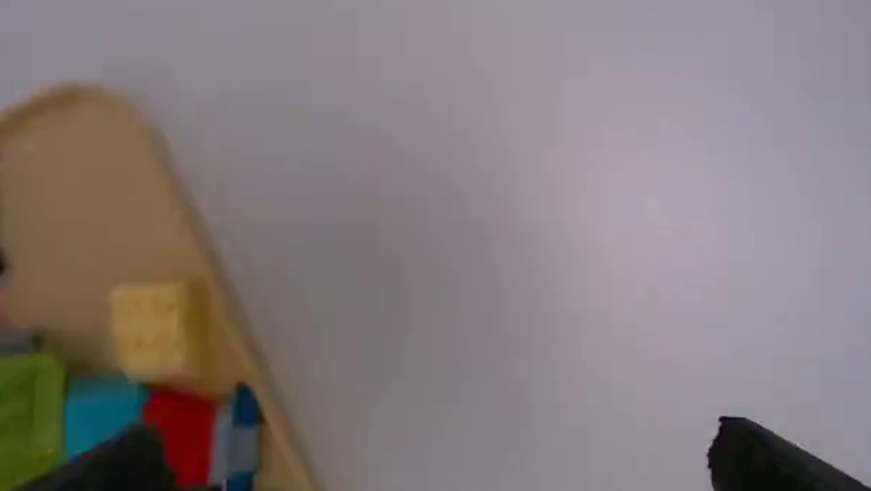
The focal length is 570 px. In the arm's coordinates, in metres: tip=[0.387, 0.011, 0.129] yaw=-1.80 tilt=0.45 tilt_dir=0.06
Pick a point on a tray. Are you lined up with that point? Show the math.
Tray: at (81, 199)
Spot straight below the gripper: (489, 315)
Offset right in the image ~ -0.189 m
Offset up in the image ~ 0.053 m
Image right, in the arm's axes = (cos(yaw), sin(yaw)) = (cos(-1.80), sin(-1.80)) = (-0.227, -0.974)
Image up, in the arm's axes = (-sin(yaw), cos(yaw)) = (0.974, -0.227)
Move = offset right * image right + offset up * image up = -0.189 * (-0.227, -0.974) + 0.053 * (0.974, -0.227) = (0.095, 0.172) m
New position = tip + move = (0.387, 0.011) + (0.095, 0.172) = (0.482, 0.183) m
Distance to move = sqrt(0.095**2 + 0.172**2) = 0.196 m
Lined up (within 0.02 m)? 0.196 >= 0.02, so no
